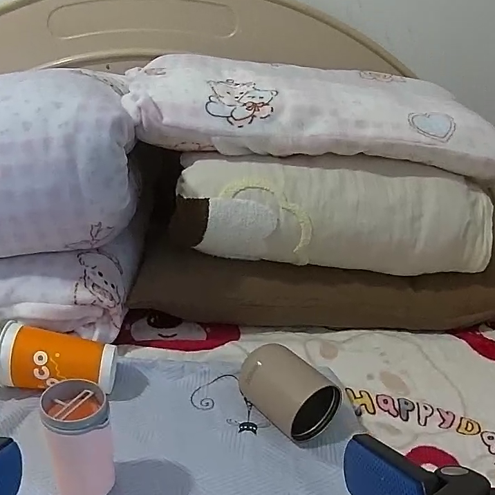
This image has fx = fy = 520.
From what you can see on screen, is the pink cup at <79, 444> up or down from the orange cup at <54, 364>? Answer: down
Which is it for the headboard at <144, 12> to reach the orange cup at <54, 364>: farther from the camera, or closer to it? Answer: closer
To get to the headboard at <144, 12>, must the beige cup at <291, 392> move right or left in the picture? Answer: left
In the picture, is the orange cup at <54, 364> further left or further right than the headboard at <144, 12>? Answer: left
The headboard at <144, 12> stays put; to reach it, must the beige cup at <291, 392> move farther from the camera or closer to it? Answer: farther
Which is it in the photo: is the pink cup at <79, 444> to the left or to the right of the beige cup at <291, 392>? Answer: left
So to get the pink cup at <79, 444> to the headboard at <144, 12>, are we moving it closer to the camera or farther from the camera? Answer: farther
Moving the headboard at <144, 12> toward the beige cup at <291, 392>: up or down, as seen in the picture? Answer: down
